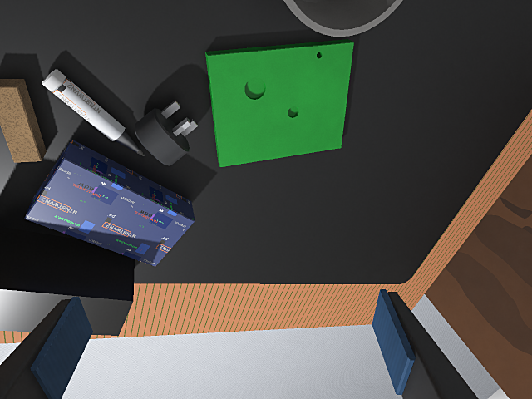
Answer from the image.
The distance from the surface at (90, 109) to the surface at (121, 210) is 88 millimeters.
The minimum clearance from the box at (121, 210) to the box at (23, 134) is 10 millimeters.
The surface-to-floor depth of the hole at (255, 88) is 4 millimeters.
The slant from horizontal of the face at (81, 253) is 90 deg.
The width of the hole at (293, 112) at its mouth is 11 millimeters.
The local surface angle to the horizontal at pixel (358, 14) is 79 deg.
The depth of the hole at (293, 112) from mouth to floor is 4 millimeters.
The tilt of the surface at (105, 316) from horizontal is 0 deg.
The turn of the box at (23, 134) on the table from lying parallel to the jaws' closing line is 85 deg.
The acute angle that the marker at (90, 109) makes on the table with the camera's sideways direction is 55 deg.
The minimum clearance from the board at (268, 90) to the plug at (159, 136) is 15 millimeters.
